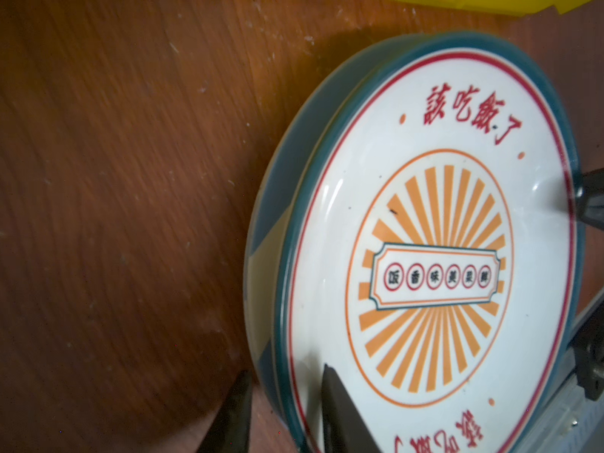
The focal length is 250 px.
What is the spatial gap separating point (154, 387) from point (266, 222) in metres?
0.073

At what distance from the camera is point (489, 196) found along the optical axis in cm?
14.9

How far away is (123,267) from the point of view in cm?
8.5

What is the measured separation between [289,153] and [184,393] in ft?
0.310

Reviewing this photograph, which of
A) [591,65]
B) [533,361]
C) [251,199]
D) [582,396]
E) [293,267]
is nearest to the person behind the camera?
[293,267]

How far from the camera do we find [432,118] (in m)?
0.116

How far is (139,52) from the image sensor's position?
8.4 centimetres

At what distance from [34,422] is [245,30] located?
0.147 m

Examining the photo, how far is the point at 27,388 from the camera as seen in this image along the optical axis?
2.92 inches

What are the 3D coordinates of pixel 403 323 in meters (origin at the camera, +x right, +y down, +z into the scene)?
(0.049, 0.044, 0.126)

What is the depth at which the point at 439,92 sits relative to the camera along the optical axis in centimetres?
11.2

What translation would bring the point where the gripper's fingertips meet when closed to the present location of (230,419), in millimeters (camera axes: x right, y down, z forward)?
(-13, -5, -25)

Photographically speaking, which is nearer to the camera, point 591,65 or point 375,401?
point 375,401

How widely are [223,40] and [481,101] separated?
11.6 cm

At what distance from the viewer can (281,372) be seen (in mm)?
82

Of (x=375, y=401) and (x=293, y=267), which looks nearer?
(x=293, y=267)

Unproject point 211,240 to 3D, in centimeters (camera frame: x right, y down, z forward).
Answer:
(-3.6, 0.5, 9.8)

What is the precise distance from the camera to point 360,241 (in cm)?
10.9

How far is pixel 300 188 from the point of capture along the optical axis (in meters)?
0.078

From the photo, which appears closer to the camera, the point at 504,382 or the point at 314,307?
the point at 314,307

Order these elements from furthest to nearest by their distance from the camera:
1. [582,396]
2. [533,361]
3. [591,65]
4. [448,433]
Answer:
[582,396]
[591,65]
[533,361]
[448,433]

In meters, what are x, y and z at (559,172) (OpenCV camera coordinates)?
(0.145, -0.028, 0.154)

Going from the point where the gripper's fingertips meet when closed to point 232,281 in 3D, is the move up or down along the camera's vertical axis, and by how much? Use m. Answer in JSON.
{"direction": "up", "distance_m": 0.033}

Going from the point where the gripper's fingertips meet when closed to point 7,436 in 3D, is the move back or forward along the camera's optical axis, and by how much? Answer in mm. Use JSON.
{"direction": "back", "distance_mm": 20}

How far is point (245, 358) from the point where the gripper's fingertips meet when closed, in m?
0.023

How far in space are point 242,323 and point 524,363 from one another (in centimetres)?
17.6

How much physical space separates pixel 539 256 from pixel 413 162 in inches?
4.54
